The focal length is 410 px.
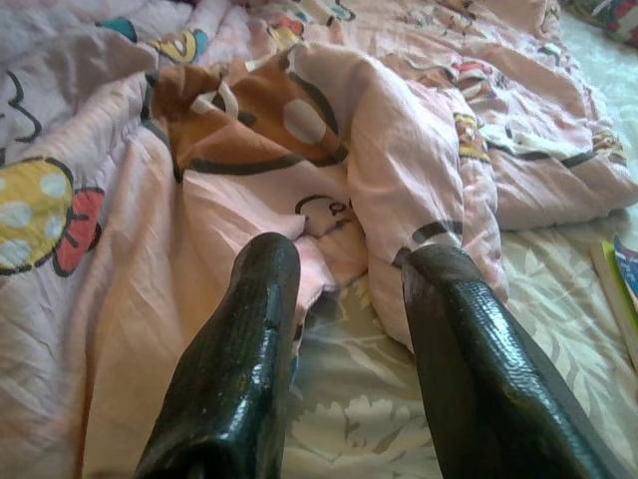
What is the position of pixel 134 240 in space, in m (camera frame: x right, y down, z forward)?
(-0.120, 0.001, 0.262)

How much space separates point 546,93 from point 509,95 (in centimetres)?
8.9

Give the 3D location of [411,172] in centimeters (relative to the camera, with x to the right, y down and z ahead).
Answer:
(6.8, -4.9, 29.2)

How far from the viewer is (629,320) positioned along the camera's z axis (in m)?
0.319

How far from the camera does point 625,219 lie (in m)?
0.433

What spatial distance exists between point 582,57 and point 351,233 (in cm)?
81.7

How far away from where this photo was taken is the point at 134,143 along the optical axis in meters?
0.285

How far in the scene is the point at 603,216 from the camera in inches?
15.89

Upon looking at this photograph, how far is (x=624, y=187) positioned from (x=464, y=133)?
170 millimetres

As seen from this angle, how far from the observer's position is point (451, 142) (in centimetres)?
33.0

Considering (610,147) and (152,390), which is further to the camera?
(610,147)

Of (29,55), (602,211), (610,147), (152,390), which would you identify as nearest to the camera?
(152,390)

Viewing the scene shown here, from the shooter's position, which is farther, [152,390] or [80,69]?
[80,69]

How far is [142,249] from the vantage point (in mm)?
258

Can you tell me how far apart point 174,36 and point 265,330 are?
40.5 centimetres

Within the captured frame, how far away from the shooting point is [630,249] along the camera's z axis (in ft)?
1.225

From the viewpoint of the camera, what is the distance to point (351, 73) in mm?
316
